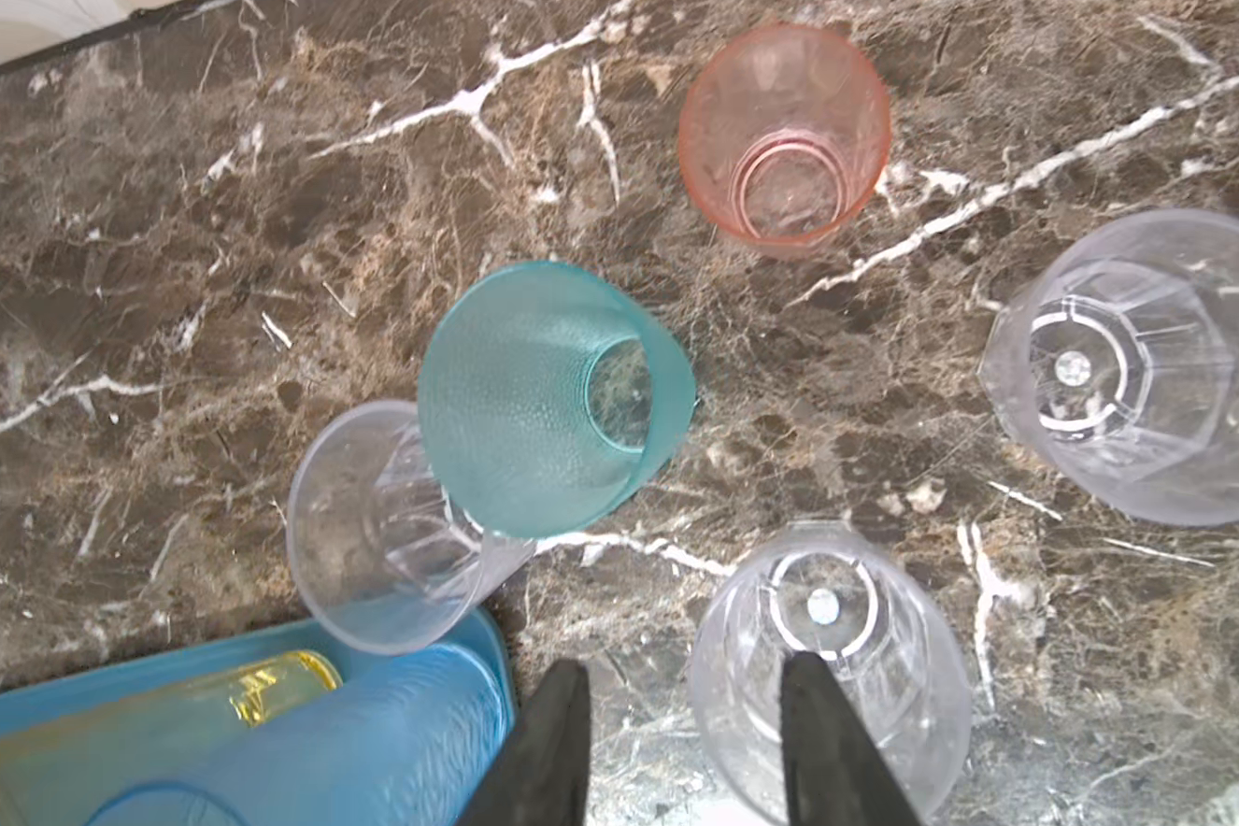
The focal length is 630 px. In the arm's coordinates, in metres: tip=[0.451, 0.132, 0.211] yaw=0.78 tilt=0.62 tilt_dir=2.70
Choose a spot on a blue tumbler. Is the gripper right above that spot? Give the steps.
Blue tumbler: pixel (322, 808)
Spot straight below the gripper: (784, 498)
Gap right in the picture ≈ -0.128 m
Gap up in the picture ≈ -0.071 m
Picture right, in the arm's axes = (cos(yaw), sin(yaw)) = (cos(0.78), sin(0.78)) = (0.711, 0.703)
Picture up, in the arm's axes = (-sin(yaw), cos(yaw)) = (-0.703, 0.711)
Move = gap right · picture right + gap up · picture up = -0.128 · (0.711, 0.703) + (-0.071) · (-0.703, 0.711) = (-0.041, -0.140) m
New position = tip + move = (0.451, 0.132) + (-0.041, -0.140) = (0.410, -0.008) m
Distance to move = √((-0.041)² + (-0.140)²) = 0.146 m
Lined up (within 0.02 m)? 0.146 ≥ 0.02, so no
